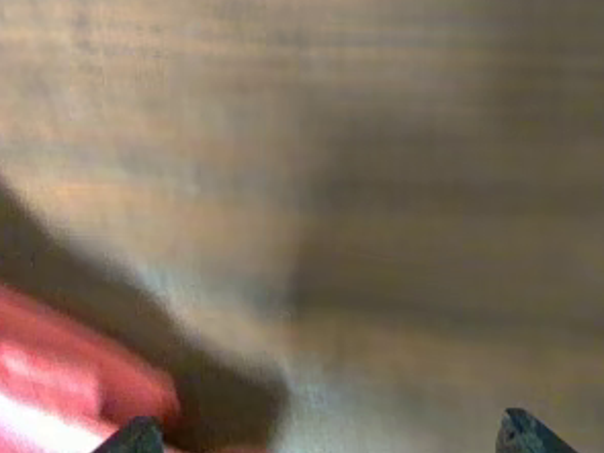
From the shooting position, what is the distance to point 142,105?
15.8 centimetres

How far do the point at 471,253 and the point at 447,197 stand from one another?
0.01 meters

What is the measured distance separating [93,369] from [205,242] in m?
0.04

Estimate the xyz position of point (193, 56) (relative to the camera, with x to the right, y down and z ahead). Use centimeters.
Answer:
(-2.6, -4.0, 15.9)

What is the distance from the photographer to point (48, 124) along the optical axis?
15.7 centimetres

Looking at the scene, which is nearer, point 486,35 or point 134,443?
point 134,443

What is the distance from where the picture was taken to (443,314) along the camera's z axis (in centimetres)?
15.2

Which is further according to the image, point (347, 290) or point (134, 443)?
point (347, 290)

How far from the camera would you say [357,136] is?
0.514 ft

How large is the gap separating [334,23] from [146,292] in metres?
0.08

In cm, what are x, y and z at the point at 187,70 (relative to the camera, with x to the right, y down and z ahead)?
(-2.7, -3.7, 15.8)

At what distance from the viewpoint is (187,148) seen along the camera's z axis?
0.16 meters

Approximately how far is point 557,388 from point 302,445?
0.197ft

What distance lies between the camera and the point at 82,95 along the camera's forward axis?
0.519 feet

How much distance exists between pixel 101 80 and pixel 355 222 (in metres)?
0.07

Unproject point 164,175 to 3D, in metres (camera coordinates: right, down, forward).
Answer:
(-0.032, -0.012, 0.156)

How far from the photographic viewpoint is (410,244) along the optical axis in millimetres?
154

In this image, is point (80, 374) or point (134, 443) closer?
point (134, 443)

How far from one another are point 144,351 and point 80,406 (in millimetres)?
18

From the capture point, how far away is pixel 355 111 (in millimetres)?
157

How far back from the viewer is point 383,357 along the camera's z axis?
5.96 inches
